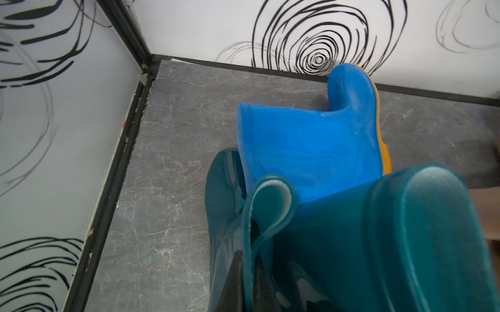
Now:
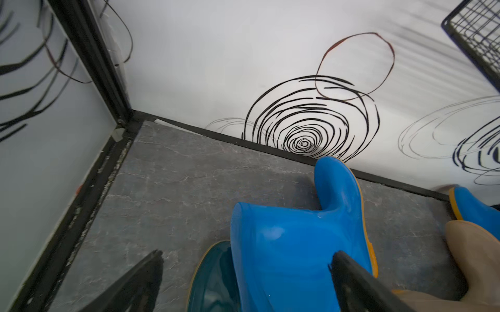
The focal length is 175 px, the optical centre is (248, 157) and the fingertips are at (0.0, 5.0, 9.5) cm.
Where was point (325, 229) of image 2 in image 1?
[328, 126]
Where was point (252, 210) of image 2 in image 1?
[250, 108]
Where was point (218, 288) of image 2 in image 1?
[227, 175]
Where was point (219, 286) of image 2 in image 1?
[228, 174]
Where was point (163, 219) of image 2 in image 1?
[187, 138]
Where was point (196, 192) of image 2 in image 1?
[211, 115]
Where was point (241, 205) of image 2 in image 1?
[241, 106]
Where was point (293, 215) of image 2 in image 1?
[294, 113]
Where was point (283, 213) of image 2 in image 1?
[283, 111]
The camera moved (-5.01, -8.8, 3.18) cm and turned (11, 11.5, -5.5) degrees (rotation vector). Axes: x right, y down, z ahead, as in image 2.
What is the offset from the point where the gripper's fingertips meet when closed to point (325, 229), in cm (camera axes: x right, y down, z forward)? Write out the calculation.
In image 1: (328, 126)
Lens distortion: small, but non-square pixels can throw off triangulation
Depth ≈ 27.9 cm
Right of the camera ≈ 12.3 cm
Down from the camera ≈ 10.8 cm
From the fingertips = (right, down, depth) - fingertips = (12.3, 10.8, 27.9) - (0.0, 5.0, 9.5) = (12.3, 5.8, 18.4) cm
Between the fingers? no
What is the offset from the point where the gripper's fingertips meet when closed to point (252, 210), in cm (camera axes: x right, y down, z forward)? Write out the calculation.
In image 1: (250, 108)
Lens distortion: small, but non-square pixels can throw off triangulation
Depth ≈ 24.0 cm
Right of the camera ≈ 0.5 cm
Down from the camera ≈ 6.8 cm
From the fingertips = (right, down, depth) - fingertips = (0.5, 6.8, 24.0) - (0.0, 5.0, 9.5) = (0.5, 1.8, 14.5) cm
Between the fingers? no
